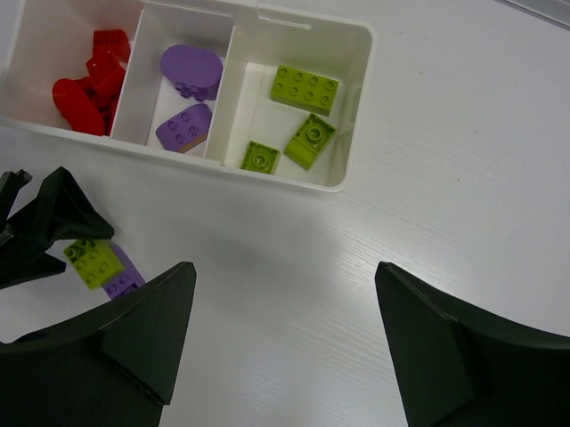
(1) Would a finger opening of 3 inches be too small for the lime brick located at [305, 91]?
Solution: no
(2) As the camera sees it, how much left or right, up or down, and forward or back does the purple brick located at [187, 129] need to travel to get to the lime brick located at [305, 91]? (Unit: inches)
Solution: 4.7 inches right, 1.5 inches up, 0.1 inches forward
